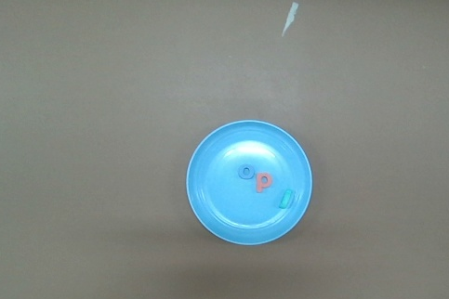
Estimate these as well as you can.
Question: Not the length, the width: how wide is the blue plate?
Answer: 8 inches

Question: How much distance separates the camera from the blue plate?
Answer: 23 inches

